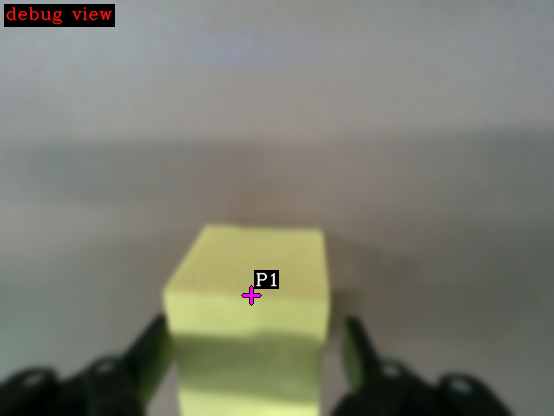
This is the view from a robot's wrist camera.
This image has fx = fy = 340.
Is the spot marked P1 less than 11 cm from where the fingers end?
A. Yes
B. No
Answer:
A
